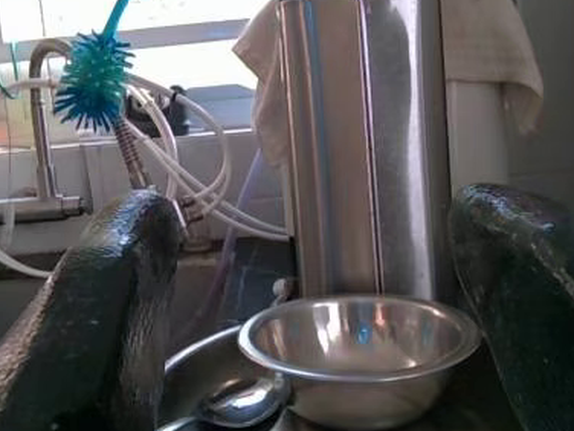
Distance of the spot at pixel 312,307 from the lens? 14.6 in or so.
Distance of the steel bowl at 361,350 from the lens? 13.6 in or so.
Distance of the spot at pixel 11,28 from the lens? 27.4 in or so.
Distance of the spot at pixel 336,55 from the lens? 15.2 in or so.
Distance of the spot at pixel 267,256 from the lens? 24.4 in or so.
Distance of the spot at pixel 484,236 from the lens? 3.6 in or so.
